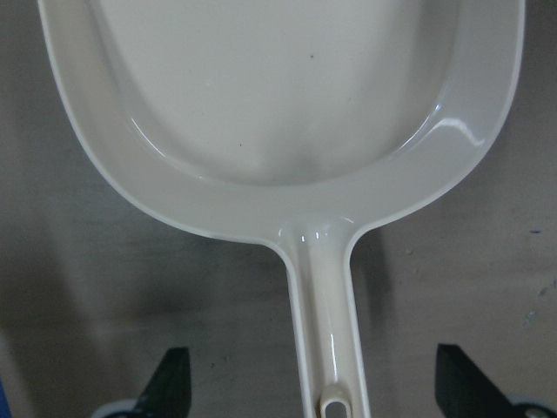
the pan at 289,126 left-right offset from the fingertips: 0.007 meters left
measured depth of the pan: 0.243 meters
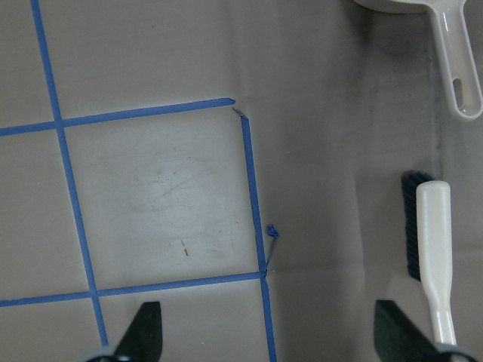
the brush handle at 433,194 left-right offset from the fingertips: 0.208 meters right
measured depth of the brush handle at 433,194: 0.409 meters
